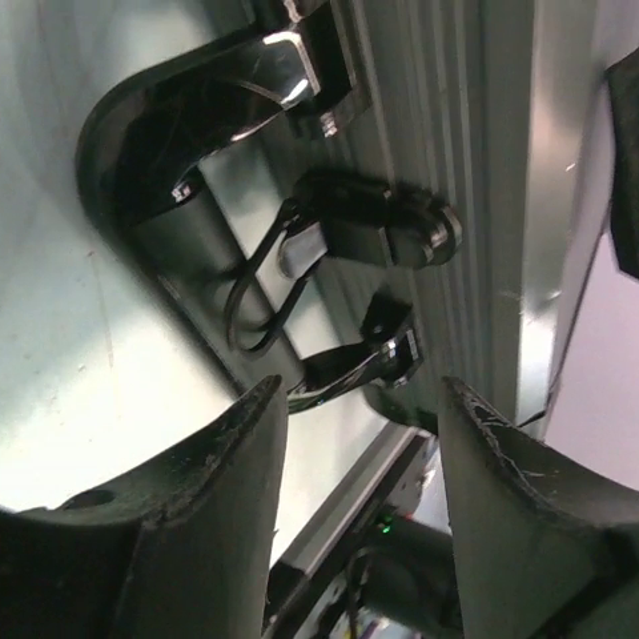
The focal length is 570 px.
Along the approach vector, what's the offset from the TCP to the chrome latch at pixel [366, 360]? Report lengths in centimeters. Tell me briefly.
About 4.2 centimeters along the axis.
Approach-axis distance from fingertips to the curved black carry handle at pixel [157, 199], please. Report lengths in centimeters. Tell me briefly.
Looks like 1.9 centimeters.
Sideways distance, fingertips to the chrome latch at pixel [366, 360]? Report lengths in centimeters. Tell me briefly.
0.2 centimeters to the right, roughly.
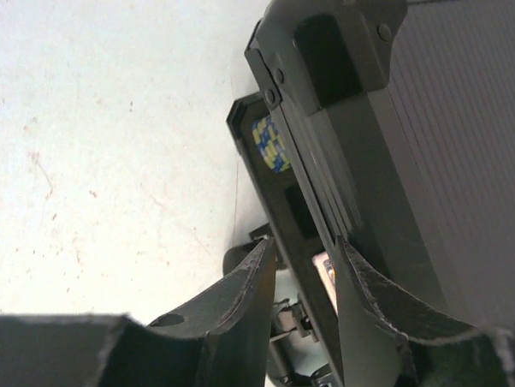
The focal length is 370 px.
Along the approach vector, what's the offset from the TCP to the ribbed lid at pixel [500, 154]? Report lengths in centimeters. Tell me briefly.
About 6.5 centimeters along the axis.
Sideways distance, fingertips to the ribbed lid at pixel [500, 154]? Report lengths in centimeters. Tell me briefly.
10.5 centimeters to the right, roughly.
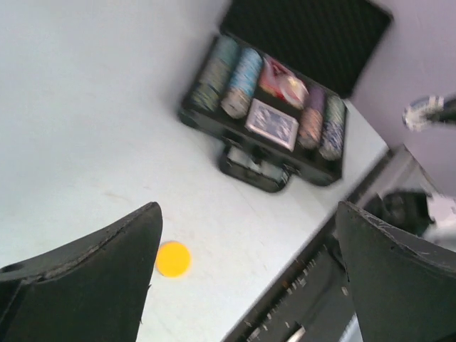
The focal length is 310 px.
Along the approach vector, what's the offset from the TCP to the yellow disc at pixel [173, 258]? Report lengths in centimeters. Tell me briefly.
About 10.6 centimeters along the axis.
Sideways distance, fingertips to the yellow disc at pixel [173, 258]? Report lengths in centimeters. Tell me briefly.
11.3 centimeters to the left, roughly.
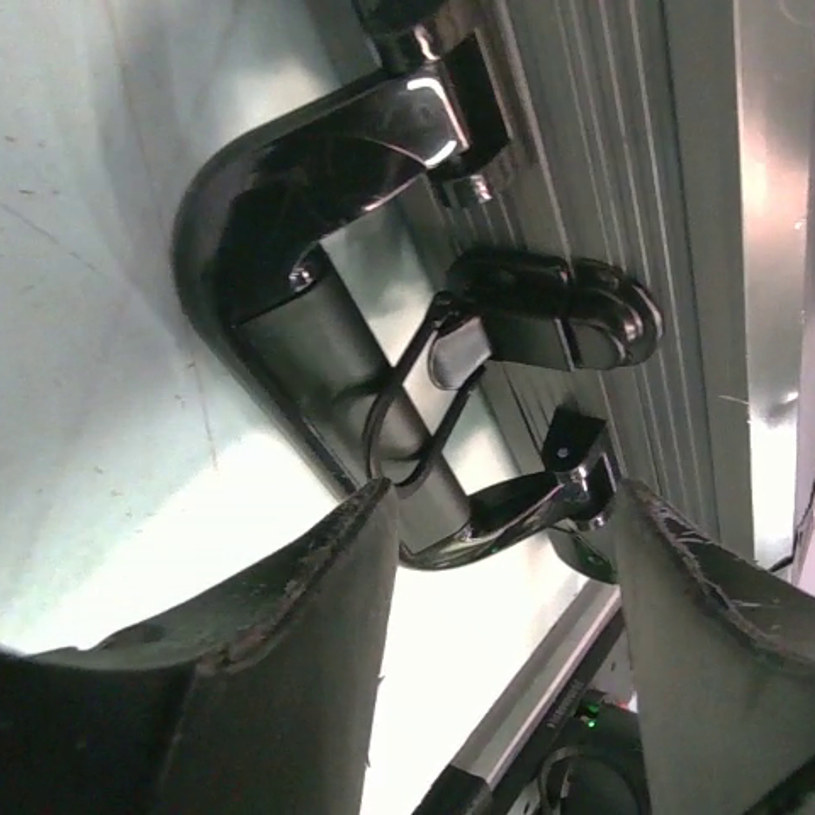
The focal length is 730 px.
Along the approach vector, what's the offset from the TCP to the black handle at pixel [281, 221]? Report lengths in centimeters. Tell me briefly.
About 2.1 centimeters along the axis.
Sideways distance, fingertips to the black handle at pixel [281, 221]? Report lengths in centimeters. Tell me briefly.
3.7 centimeters to the left, roughly.
